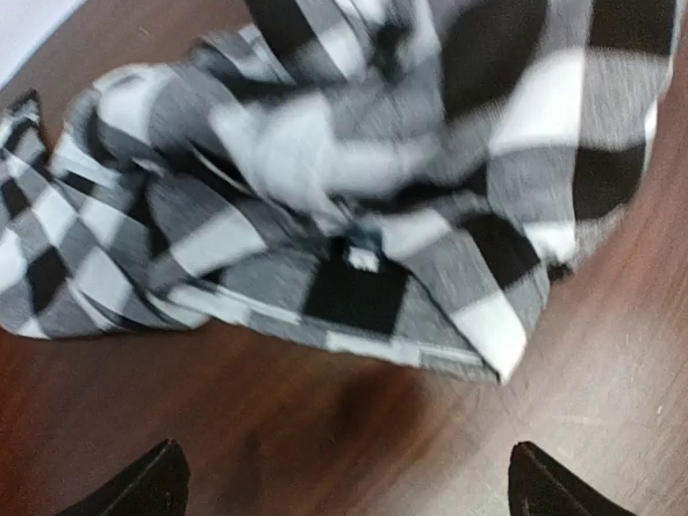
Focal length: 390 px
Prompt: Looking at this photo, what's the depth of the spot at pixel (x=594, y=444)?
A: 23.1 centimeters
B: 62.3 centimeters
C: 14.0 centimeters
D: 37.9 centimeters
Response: C: 14.0 centimeters

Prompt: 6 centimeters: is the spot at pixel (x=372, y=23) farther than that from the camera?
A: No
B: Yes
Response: B: Yes

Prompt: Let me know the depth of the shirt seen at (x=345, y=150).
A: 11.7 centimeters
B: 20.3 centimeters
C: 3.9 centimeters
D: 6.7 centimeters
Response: A: 11.7 centimeters

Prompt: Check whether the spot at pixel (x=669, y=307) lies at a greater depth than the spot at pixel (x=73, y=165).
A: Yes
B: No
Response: B: No

